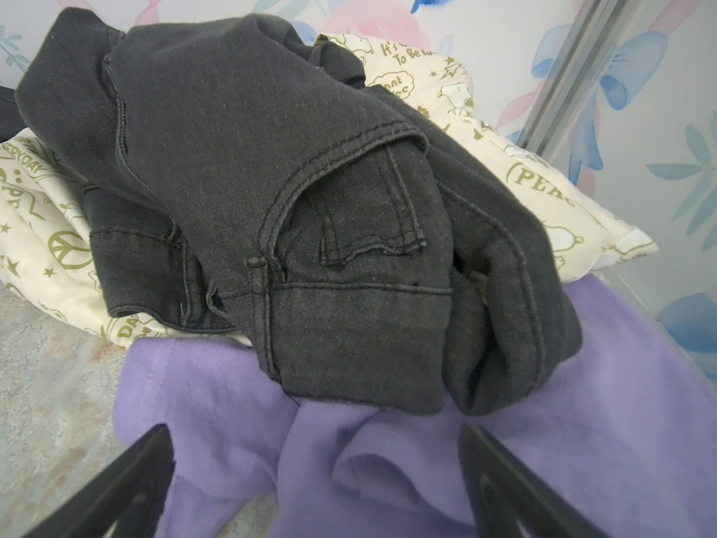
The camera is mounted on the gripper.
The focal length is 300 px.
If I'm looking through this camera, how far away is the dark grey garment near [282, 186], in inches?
roughly 5.5in
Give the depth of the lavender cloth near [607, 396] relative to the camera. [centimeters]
roughly 15.9cm
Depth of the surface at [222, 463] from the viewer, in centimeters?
roughly 13.5cm
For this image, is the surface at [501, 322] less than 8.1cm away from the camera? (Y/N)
N
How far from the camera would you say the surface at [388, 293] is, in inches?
roughly 5.1in
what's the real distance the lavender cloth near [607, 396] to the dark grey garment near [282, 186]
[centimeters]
roughly 17.8cm
